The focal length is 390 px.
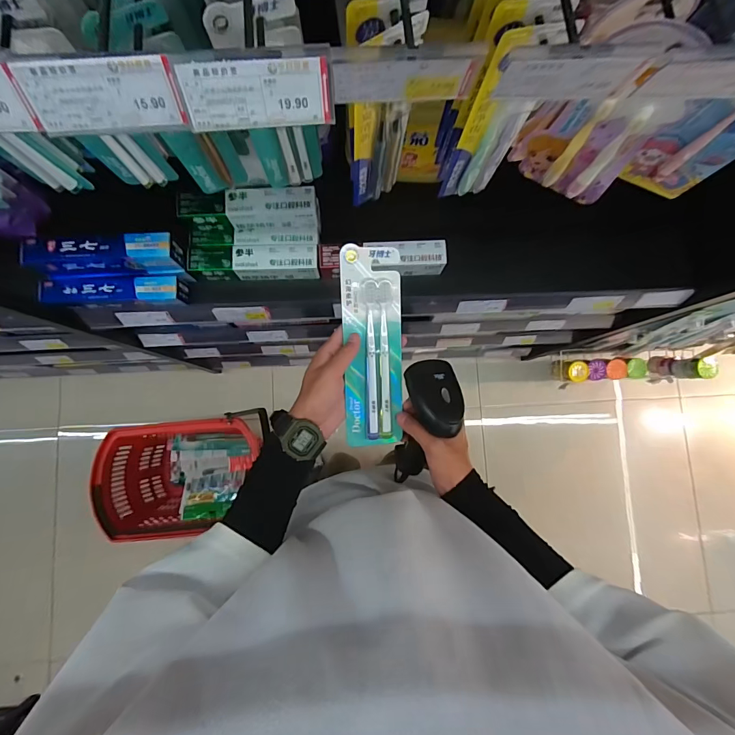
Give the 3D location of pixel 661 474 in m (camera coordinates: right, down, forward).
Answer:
(1.185, 0.433, 1.559)

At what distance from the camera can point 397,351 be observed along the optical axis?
1.519 ft

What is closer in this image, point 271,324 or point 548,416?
point 271,324

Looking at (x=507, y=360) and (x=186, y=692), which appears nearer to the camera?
(x=186, y=692)

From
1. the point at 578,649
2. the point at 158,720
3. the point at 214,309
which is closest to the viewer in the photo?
the point at 158,720

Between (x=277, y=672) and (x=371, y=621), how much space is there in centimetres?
5.9

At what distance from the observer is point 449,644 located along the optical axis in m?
0.225

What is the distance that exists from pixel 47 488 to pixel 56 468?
0.229ft

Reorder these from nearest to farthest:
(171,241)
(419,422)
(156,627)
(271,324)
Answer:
(156,627) → (419,422) → (171,241) → (271,324)

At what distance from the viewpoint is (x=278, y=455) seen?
0.426 m

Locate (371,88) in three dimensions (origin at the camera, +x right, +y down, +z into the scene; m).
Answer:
(0.003, -0.199, 0.276)

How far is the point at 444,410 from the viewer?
43.9 centimetres

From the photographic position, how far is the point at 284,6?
292 millimetres

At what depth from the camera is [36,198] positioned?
696 mm

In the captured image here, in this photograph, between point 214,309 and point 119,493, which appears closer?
point 214,309

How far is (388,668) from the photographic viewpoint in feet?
0.668

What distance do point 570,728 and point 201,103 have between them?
415 mm

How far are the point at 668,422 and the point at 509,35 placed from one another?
1704mm

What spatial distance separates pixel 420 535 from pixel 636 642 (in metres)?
0.210

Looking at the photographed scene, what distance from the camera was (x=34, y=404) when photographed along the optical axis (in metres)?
1.382

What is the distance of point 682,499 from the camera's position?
147.7 centimetres

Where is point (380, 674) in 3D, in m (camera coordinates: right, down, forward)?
(0.007, 0.159, 0.201)

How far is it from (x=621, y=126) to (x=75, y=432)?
180.0 cm
